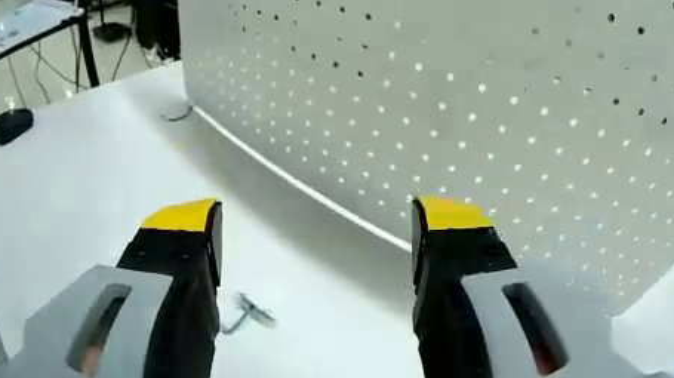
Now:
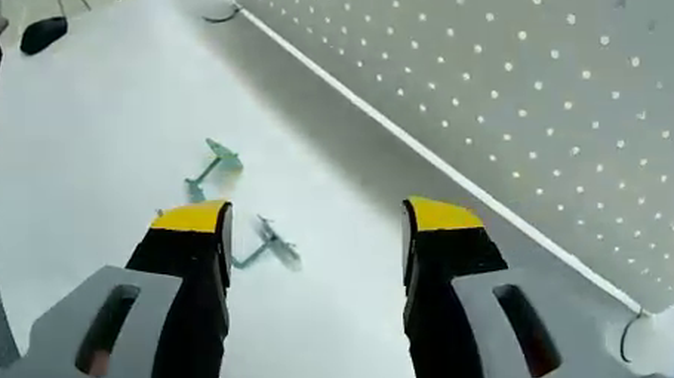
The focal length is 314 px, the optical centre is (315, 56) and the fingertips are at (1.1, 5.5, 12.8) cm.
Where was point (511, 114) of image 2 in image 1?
[469, 182]
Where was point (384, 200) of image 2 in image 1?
[347, 273]
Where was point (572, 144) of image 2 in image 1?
[527, 196]
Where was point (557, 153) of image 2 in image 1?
[515, 205]
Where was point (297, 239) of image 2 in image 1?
[272, 307]
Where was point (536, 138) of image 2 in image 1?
[494, 197]
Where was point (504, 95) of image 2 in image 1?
[460, 168]
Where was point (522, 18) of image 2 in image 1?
[470, 103]
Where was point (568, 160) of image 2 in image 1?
[525, 209]
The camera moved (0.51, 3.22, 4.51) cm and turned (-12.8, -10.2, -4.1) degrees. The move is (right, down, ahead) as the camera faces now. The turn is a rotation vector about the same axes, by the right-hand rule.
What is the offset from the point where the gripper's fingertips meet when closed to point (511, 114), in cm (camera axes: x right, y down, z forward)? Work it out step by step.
Same point in image 1: (469, 182)
Lens distortion: too large to triangulate
Depth by eye ≈ 19.2 cm
Right of the camera ≈ 14.1 cm
Down from the camera ≈ 4.2 cm
Offset = (right, down, depth) - fingertips = (14.1, 4.2, 19.2) - (1.1, 5.5, 12.8) = (13.0, -1.3, 6.4) cm
Would closing now pinch that exact spot? no
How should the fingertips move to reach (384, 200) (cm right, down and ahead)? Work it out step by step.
Same point in image 1: (347, 273)
Lens distortion: too large to triangulate
Depth by eye ≈ 23.7 cm
Right of the camera ≈ 5.7 cm
Down from the camera ≈ 12.0 cm
Offset = (right, down, depth) - fingertips = (5.7, 12.0, 23.7) - (1.1, 5.5, 12.8) = (4.6, 6.5, 10.9) cm
Would closing now pinch that exact spot? no
